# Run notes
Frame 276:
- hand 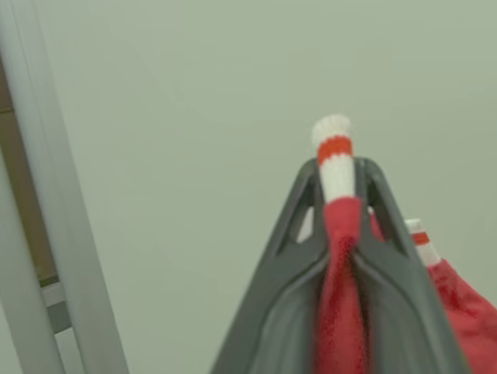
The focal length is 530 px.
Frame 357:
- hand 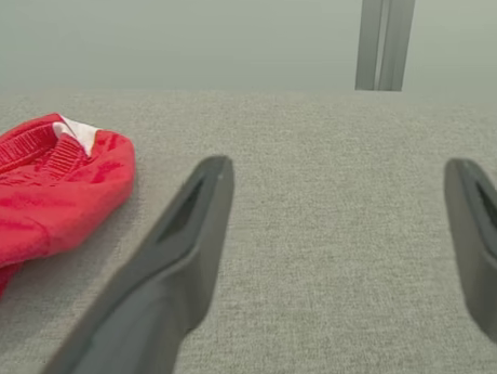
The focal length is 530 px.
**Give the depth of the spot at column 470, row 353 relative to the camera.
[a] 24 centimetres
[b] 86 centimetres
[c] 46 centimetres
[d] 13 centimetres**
[a] 24 centimetres

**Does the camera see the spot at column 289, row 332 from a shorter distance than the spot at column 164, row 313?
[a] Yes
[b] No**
[b] No

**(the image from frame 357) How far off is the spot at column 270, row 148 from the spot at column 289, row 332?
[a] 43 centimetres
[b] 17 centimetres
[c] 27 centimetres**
[b] 17 centimetres

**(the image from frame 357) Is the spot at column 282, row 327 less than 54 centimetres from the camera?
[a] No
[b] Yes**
[b] Yes

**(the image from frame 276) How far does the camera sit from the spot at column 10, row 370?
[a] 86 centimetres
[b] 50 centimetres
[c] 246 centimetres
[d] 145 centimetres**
[b] 50 centimetres

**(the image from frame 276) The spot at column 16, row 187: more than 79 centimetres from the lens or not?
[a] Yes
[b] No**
[b] No

